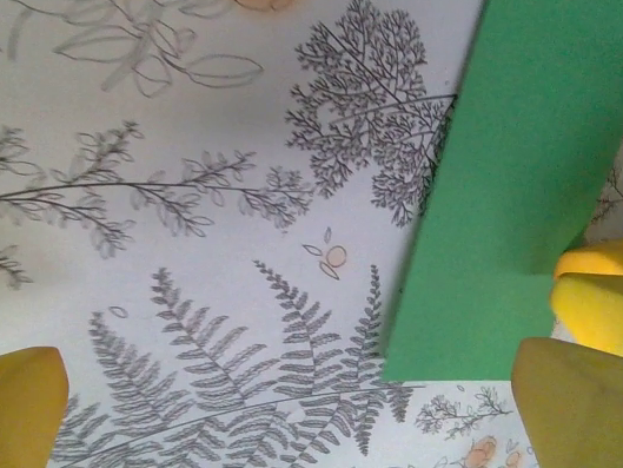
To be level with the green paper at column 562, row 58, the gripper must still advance 10.8 cm.
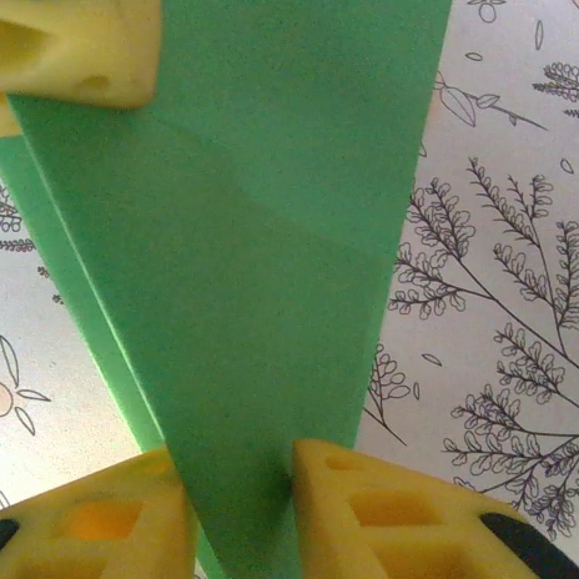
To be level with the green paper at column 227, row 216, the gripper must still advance 1.4 cm.
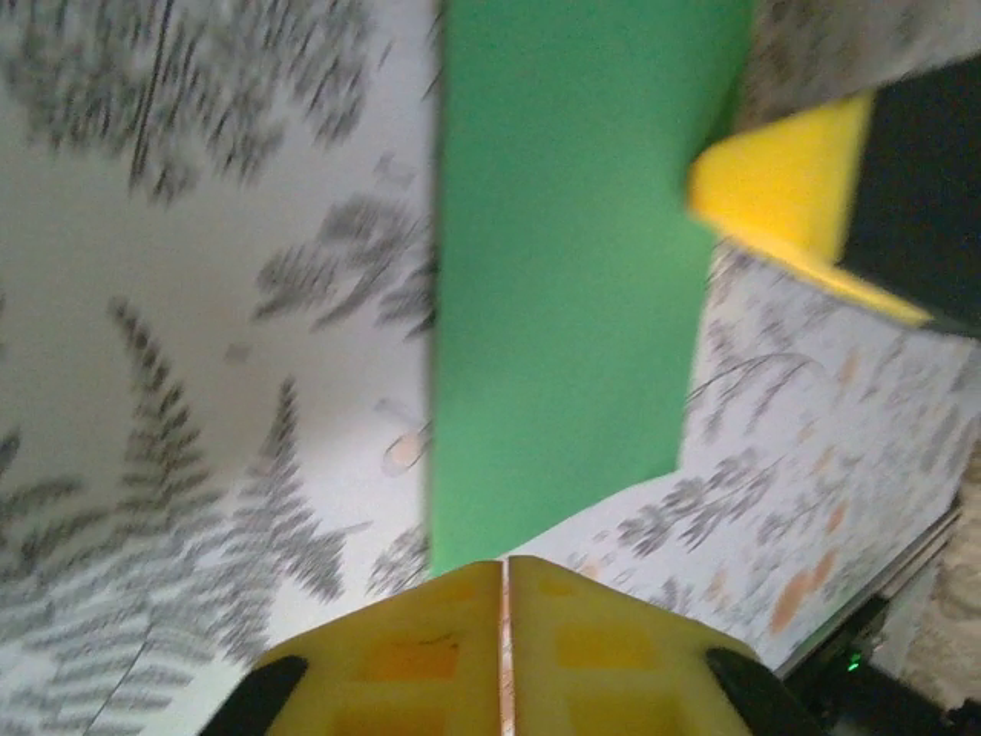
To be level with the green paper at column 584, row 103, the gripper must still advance 6.7 cm.
